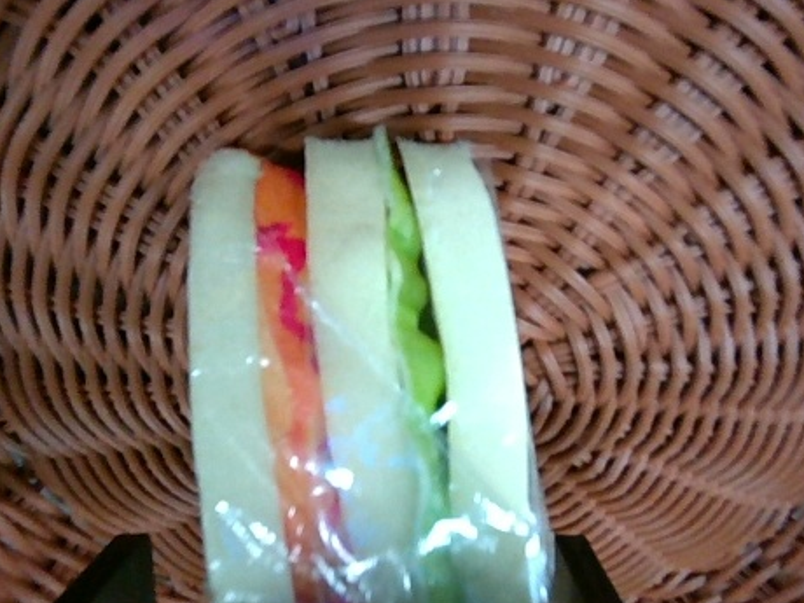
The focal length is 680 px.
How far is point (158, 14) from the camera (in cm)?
11.4
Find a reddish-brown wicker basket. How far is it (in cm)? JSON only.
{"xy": [708, 91], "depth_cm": 12.1}
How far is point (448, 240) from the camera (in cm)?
10.3
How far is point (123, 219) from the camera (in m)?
0.134
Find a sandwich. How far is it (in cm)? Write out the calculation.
Position in the image: (378, 549)
Endpoints: (194, 459), (528, 423)
Size in the image = √((528 − 194)² + (459 − 423)²) = 336 px
True size ≈ 4.9 cm
Distance from the camera = focal length × true size ÷ size in the image = 680 × 4.9 ÷ 336 = 9.9 cm
